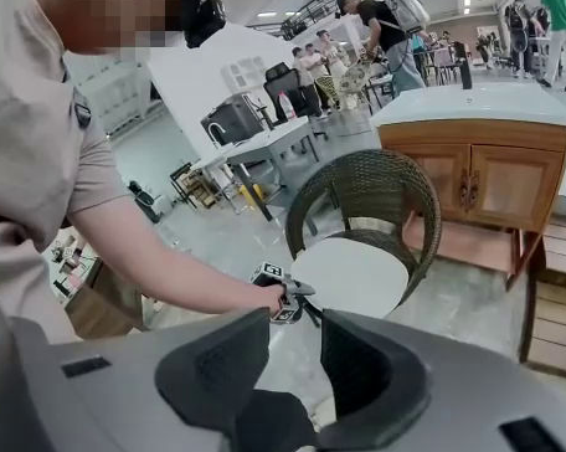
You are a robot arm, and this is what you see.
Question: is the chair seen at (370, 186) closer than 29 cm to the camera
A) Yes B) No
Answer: B) No

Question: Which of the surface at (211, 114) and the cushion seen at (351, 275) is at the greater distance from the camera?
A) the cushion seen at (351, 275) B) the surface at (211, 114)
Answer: B) the surface at (211, 114)

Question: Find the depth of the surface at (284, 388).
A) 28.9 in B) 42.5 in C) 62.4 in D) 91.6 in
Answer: A) 28.9 in

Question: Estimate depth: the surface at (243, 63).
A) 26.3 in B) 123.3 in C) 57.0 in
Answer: B) 123.3 in

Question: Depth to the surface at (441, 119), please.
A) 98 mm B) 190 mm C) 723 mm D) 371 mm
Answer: D) 371 mm

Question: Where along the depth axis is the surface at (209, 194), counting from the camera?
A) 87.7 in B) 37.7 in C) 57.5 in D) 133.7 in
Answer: D) 133.7 in

